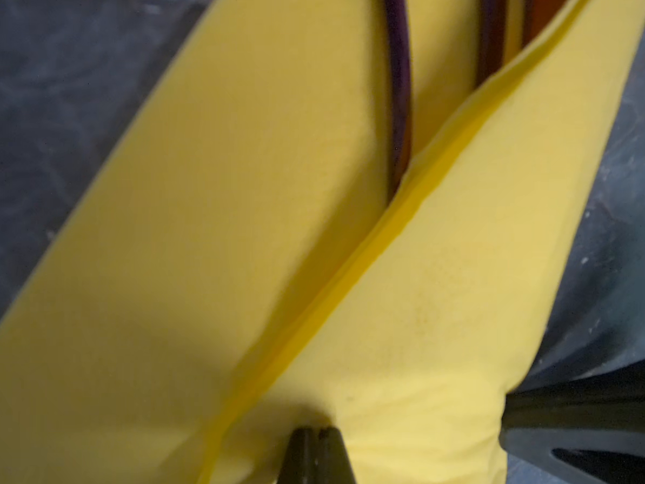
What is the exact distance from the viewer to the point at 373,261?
75mm

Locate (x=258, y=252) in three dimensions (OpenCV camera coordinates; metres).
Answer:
(-0.012, 0.002, 0.067)

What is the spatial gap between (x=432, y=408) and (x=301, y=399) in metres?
0.041

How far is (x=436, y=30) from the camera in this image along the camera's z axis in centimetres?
6.3

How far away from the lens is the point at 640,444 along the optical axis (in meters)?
0.105

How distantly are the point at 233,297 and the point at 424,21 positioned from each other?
5.6cm

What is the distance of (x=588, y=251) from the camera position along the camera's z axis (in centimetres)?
12.0

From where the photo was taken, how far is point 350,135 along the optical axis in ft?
0.213

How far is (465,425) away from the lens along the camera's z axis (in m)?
0.111

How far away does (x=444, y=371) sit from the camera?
9.6cm

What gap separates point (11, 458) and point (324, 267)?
0.064 metres

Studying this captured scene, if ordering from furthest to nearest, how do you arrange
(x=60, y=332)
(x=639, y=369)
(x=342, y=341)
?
(x=639, y=369)
(x=342, y=341)
(x=60, y=332)

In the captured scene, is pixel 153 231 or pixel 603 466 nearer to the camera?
pixel 153 231

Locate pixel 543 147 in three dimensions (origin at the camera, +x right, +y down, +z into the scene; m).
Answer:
(0.048, -0.019, 0.080)

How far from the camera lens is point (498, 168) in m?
0.077

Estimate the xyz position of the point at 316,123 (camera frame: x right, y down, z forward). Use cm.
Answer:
(-0.1, -1.9, 6.2)

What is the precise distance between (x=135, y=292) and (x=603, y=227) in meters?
0.134

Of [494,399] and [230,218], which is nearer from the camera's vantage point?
[230,218]

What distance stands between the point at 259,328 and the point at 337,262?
20mm

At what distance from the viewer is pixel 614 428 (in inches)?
4.21

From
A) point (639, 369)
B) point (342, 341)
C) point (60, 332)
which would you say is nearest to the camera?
point (60, 332)
